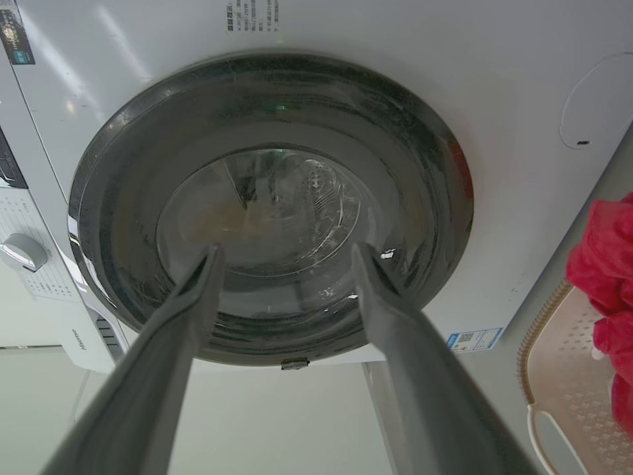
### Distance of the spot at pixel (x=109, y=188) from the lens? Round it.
32 cm

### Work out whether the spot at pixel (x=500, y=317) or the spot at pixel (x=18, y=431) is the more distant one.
The spot at pixel (x=18, y=431)

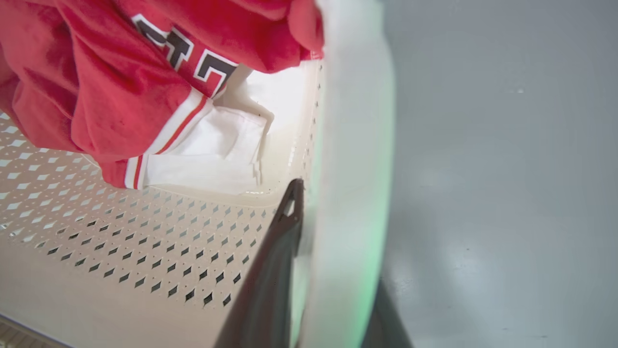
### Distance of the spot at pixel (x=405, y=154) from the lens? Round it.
31 cm

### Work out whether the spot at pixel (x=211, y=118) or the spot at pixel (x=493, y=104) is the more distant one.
The spot at pixel (x=493, y=104)

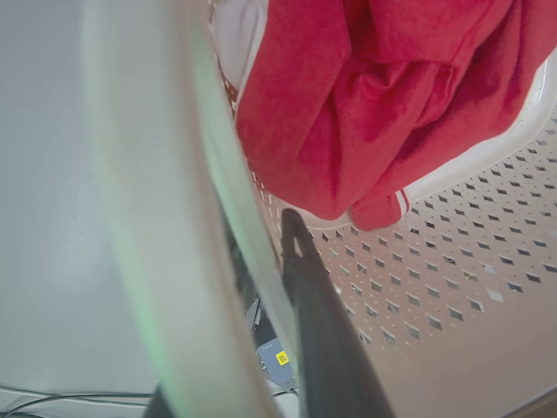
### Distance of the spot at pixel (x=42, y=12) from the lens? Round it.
25 cm

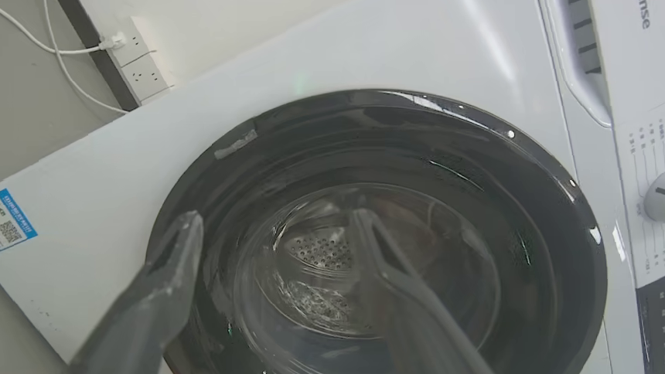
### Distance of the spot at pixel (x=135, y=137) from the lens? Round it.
40 cm

